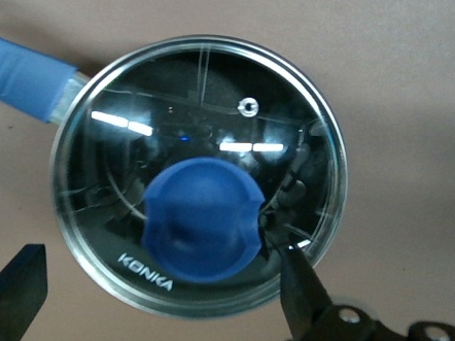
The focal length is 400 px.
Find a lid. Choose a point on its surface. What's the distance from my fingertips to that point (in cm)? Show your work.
Where the fingertips would meet: pixel (164, 270), depth ≈ 16.4 cm
Lid: pixel (201, 161), depth ≈ 18.3 cm
Ahead = object depth - fingertip depth = 18.3 - 16.4 = 1.9 cm
Right of the fingertips ≈ 1.6 cm
Down from the fingertips ≈ -4.3 cm
Distance = √(ahead² + right² + down²) = √(1.9² + 1.6² + (-4.3)²) = 5.0 cm
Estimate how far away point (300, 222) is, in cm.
23.1
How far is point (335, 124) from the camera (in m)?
0.219
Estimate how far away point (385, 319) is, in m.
0.342
